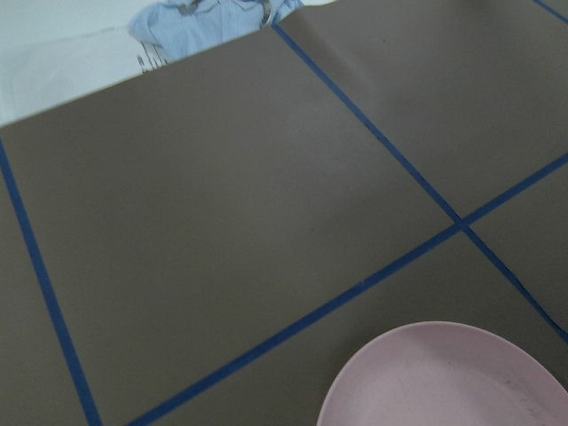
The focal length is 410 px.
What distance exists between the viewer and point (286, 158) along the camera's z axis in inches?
18.95

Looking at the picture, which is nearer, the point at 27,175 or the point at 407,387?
the point at 407,387

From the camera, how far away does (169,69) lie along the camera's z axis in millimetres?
543

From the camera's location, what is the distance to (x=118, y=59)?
0.676 meters

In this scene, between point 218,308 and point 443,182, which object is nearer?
point 218,308

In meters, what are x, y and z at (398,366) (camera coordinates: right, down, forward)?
(0.101, 0.134, 0.365)

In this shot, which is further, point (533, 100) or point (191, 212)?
point (533, 100)

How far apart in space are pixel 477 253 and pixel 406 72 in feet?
0.871

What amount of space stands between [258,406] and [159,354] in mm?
101

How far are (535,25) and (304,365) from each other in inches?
23.72

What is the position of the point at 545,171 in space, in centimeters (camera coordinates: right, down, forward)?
(30.7, -5.2, 48.5)

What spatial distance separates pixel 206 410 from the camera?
353mm

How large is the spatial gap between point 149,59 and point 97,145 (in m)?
0.265

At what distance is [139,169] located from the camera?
0.467 metres

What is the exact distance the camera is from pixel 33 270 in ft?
1.336

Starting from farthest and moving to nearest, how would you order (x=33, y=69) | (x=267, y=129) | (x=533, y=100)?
(x=33, y=69) → (x=533, y=100) → (x=267, y=129)

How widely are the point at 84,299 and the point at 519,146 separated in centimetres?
51.5

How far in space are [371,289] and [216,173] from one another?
21.1 centimetres

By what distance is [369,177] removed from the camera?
1.550 ft

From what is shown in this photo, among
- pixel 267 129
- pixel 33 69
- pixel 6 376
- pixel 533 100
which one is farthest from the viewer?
pixel 33 69

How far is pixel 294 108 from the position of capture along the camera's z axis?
0.517m

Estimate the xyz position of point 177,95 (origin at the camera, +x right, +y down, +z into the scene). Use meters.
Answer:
(-0.135, -0.152, 0.521)

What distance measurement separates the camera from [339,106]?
0.523m
